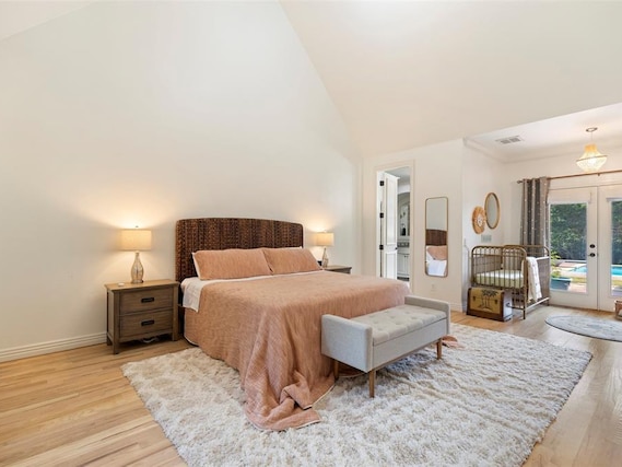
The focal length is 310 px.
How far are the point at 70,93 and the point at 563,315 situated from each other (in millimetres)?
6717

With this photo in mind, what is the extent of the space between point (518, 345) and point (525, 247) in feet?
9.25

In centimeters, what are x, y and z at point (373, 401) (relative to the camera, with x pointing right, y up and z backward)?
(43, -115, -213)

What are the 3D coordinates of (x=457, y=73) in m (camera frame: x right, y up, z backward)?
(1.83, 1.99, -3.88)

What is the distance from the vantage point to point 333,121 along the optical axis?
5547mm

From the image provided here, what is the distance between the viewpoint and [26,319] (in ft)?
9.41

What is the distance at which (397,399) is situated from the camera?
2.16 meters

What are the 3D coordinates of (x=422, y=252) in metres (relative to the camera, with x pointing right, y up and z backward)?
(1.82, -0.30, -5.10)

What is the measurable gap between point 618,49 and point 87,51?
5176 millimetres

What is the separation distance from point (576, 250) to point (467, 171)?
92.8 inches

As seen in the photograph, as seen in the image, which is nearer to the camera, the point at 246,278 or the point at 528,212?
the point at 246,278

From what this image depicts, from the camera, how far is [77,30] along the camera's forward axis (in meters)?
3.04

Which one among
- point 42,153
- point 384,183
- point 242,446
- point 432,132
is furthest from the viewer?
point 384,183

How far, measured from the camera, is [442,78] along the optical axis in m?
4.02

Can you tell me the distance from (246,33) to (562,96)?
3.95 m

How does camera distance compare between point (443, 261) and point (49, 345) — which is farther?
point (443, 261)

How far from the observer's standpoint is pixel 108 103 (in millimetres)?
3246

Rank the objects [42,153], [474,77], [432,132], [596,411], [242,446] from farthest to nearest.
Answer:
[432,132]
[474,77]
[42,153]
[596,411]
[242,446]

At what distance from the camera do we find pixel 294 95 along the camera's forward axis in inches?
192

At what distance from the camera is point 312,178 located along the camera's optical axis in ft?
17.2

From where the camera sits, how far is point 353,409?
203 cm

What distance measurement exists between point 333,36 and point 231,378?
443 cm

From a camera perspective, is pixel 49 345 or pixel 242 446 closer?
pixel 242 446
